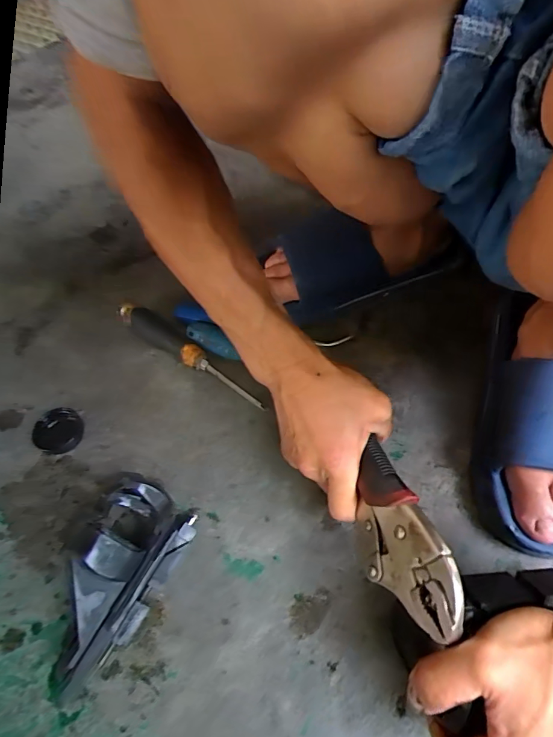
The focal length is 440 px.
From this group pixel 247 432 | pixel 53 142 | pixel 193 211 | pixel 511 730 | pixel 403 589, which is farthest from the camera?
pixel 53 142

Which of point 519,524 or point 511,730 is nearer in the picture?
point 511,730

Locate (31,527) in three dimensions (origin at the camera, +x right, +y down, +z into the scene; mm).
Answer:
(-212, 138, 381)

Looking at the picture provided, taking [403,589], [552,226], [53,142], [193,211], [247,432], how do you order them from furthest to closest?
[53,142]
[247,432]
[193,211]
[403,589]
[552,226]

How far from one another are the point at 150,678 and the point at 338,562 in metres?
0.16

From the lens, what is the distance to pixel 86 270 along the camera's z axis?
0.61 meters

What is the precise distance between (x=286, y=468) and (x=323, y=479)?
0.08 m

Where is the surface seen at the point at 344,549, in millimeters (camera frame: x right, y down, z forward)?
(57, 152, 371)

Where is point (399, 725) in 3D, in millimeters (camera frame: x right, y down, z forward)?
(85, 247, 305)

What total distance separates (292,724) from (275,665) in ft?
0.12

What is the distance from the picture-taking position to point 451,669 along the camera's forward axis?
9.51 inches

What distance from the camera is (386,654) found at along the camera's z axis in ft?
1.08

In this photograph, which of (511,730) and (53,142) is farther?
(53,142)

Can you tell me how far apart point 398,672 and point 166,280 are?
0.53 meters

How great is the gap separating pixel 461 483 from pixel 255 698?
240 mm

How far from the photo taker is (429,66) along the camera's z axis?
18.3 centimetres

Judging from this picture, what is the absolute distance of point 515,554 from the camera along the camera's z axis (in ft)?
1.20

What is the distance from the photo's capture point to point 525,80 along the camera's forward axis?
0.581ft

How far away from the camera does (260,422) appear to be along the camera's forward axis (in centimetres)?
43.8

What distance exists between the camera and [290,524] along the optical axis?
382 mm

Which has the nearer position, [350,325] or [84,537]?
[84,537]

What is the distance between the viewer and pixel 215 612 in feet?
1.12

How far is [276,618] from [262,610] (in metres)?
0.01
